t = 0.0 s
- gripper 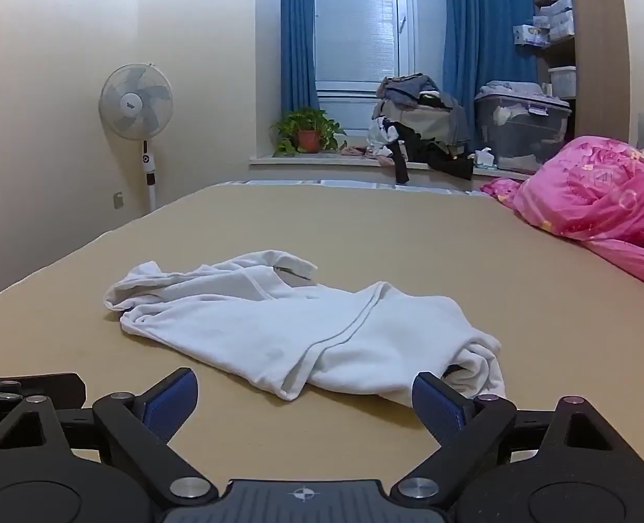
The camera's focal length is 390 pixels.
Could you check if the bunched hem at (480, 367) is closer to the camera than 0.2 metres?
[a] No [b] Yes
a
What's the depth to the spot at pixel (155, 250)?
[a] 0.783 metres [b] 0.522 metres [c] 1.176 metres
a
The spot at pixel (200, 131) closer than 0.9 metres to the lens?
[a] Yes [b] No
b
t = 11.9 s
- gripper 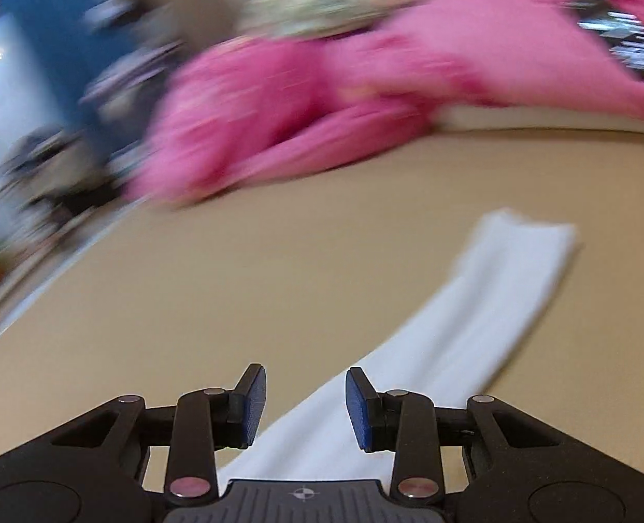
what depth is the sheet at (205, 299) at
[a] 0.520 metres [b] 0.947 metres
a
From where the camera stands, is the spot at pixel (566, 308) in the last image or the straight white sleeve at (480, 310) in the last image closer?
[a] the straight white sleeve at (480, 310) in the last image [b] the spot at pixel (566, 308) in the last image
b
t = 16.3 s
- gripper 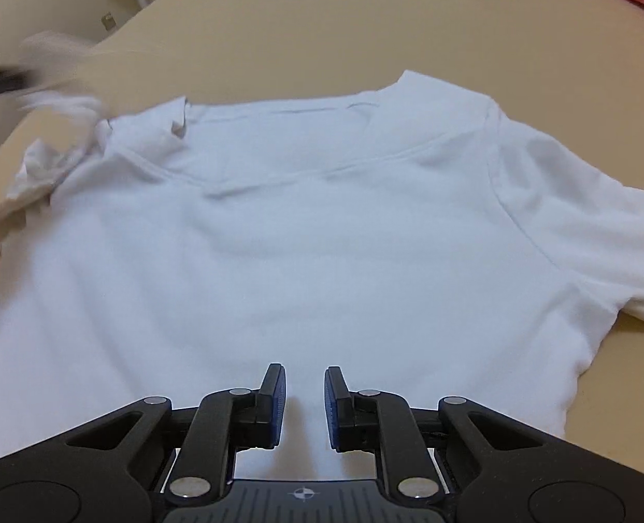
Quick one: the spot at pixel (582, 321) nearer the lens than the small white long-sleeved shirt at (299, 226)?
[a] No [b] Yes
b
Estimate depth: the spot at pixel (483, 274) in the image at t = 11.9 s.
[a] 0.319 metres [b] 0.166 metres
a
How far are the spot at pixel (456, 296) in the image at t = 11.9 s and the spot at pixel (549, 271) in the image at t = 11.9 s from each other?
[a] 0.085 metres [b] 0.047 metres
a
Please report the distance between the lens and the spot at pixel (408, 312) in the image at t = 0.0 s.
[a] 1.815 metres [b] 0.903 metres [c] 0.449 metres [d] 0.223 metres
c
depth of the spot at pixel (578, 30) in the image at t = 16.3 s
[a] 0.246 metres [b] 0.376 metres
b
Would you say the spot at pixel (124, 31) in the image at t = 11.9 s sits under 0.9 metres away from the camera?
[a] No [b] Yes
a
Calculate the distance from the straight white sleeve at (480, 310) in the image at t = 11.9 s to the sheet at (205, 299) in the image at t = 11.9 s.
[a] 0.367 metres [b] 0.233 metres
a
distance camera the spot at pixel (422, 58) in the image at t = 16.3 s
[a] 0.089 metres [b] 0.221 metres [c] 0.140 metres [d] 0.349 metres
d
